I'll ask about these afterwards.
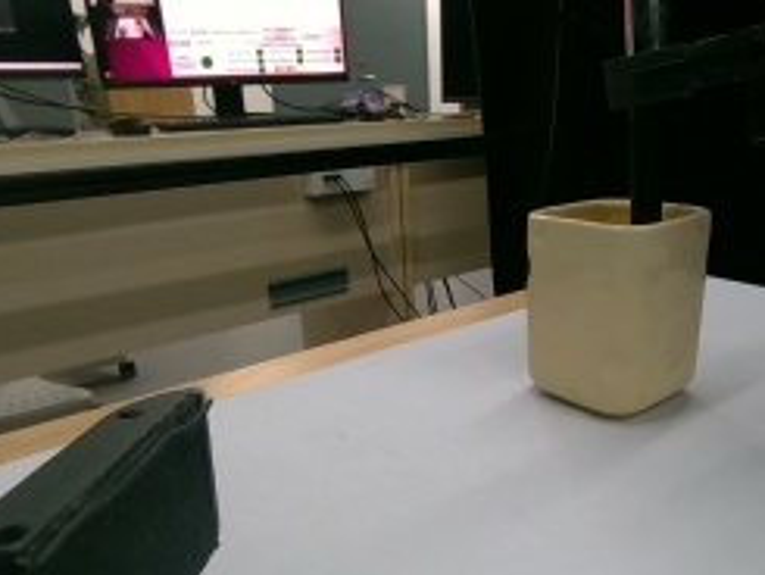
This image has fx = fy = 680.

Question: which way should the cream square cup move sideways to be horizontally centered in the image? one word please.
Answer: left

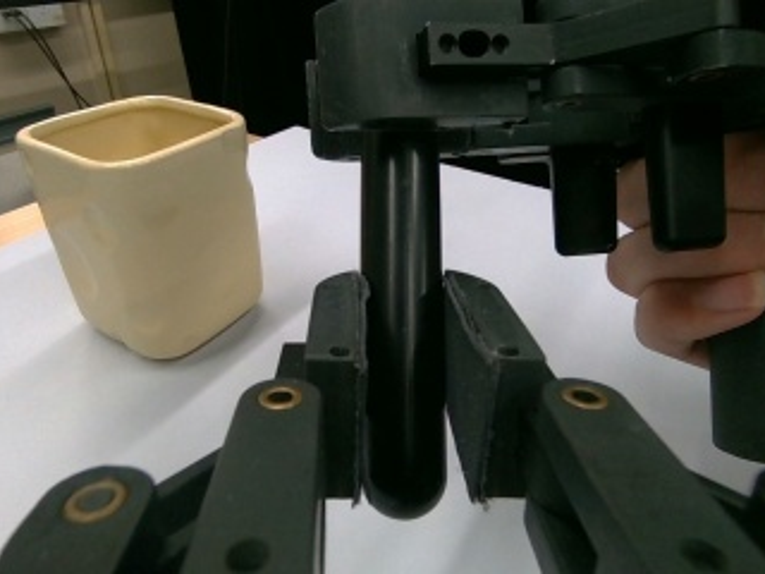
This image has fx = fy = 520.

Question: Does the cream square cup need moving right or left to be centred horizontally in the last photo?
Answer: right

